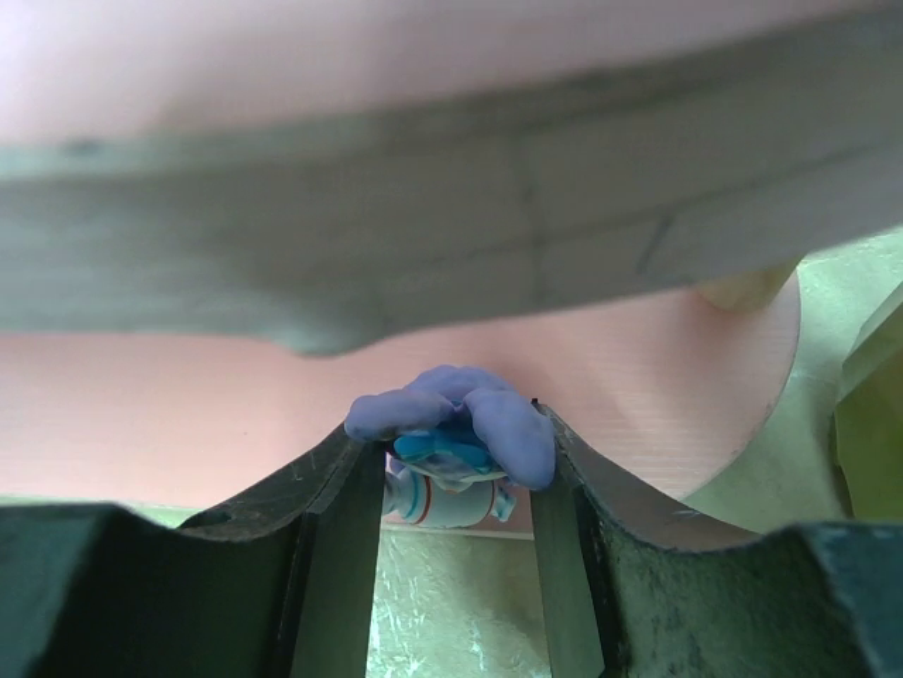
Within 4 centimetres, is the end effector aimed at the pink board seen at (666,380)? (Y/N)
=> N
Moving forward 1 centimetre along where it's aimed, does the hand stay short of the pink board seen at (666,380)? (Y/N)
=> Y
